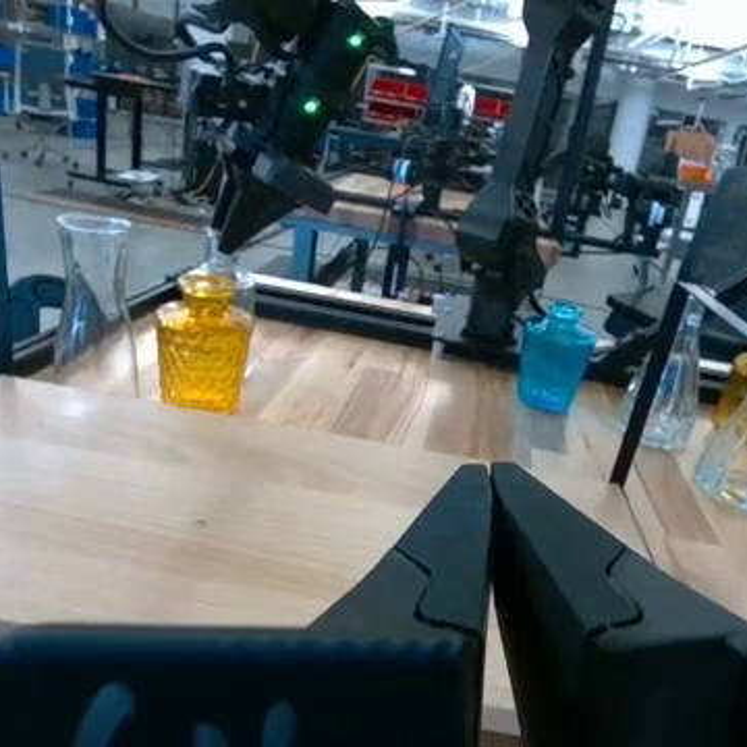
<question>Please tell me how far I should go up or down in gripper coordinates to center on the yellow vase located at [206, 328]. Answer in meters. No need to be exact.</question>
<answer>The gripper should go 0.08 meters down.</answer>
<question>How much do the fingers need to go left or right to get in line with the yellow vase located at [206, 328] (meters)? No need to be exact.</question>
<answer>That's 0.18 meters left.</answer>
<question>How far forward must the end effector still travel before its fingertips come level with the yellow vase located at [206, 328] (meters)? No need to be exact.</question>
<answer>0.39 meters more.</answer>
